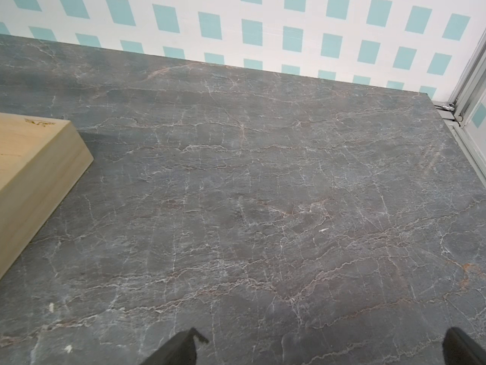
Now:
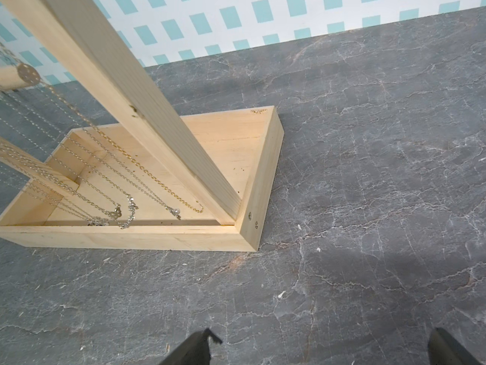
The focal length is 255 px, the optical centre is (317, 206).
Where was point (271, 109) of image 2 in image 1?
[64, 124]
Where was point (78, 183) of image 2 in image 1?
out of view
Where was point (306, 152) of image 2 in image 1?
[114, 191]
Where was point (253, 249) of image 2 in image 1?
out of view
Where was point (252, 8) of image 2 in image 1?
[106, 4]
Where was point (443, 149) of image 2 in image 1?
[286, 213]
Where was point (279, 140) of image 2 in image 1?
[77, 169]
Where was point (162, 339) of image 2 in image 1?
out of view
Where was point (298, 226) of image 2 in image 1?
[49, 306]
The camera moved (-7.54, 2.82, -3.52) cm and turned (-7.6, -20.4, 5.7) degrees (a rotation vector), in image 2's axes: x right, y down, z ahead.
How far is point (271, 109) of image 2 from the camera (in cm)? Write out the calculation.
Match in image 1: (64, 124)
Lens distortion: small, but non-square pixels can throw off triangulation
Depth ~ 28.9 cm
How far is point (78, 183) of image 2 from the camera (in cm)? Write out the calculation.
Match in image 1: out of view, so can't triangulate
Depth ~ 35.0 cm
